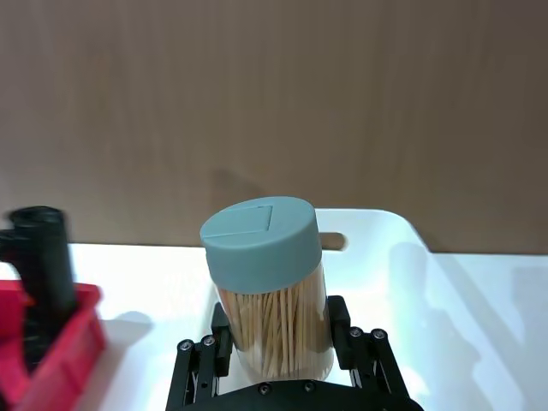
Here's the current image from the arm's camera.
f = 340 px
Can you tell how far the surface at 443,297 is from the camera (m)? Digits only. 0.279
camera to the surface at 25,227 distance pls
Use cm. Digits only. 26.3
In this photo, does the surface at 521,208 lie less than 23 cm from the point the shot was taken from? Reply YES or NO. NO
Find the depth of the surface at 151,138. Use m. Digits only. 0.429
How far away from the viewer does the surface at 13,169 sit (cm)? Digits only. 46.2
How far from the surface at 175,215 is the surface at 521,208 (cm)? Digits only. 47.7
